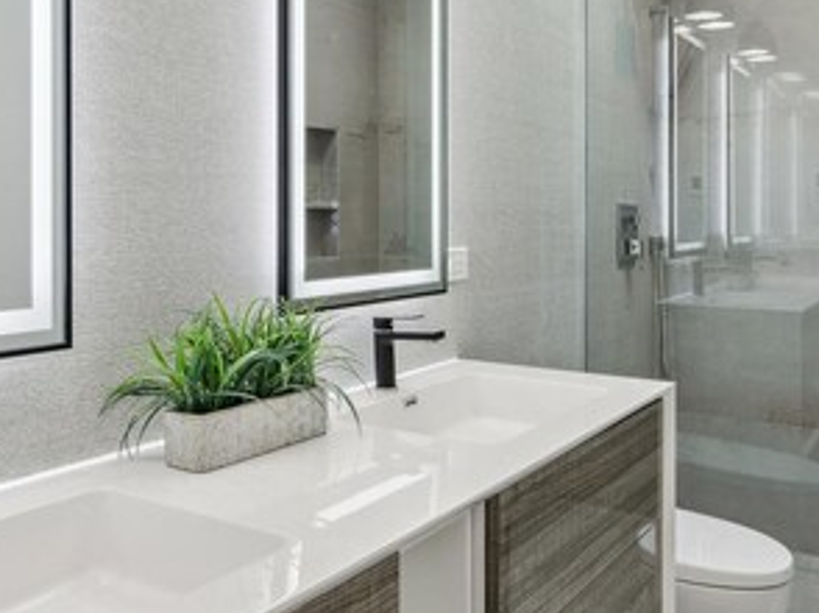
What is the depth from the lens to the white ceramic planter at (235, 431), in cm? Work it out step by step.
Opposite edges: (163, 446), (329, 420)
Physical size across the view ~ 24.5 cm
Apparent size = sqrt((329 - 163)**2 + (446 - 420)**2) = 168 px
Focal length ~ 880 px
Distance = focal length * physical size / apparent size = 880 * 24.5 / 168 = 128.3 cm
